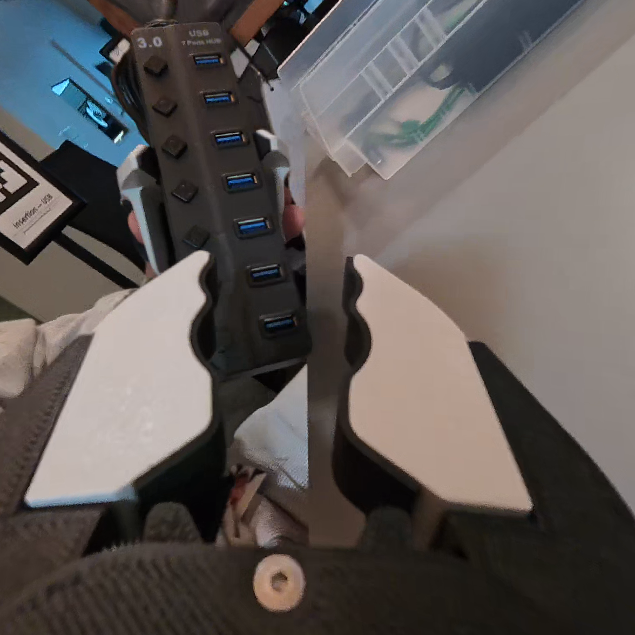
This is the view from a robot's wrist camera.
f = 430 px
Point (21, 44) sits 388.5 cm from the camera.
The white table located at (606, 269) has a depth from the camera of 17.4 cm.
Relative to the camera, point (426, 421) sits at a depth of 7.9 cm.
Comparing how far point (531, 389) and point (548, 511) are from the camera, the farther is point (531, 389).
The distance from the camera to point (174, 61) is 19.1 cm.
